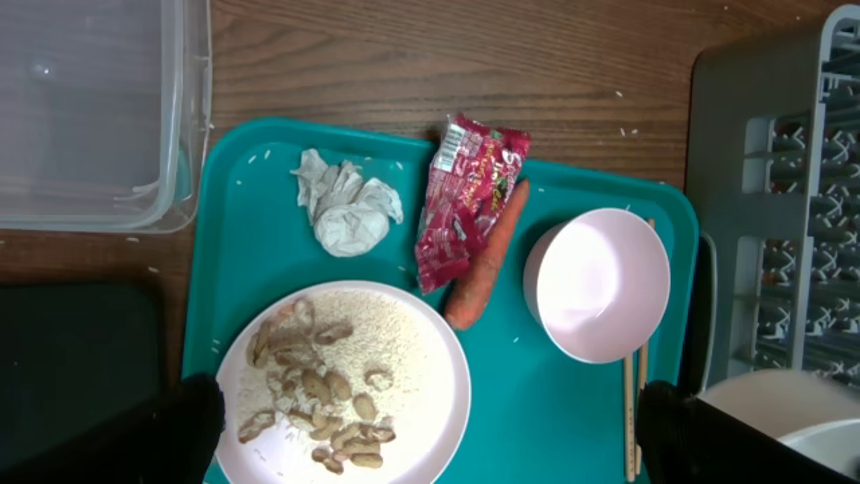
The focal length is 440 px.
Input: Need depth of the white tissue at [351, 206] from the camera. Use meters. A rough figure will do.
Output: Close to 0.30 m.
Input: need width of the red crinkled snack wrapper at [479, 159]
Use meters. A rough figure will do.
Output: Somewhere near 0.06 m.
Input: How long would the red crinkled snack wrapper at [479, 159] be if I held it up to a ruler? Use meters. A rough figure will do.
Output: Roughly 0.13 m at its longest.
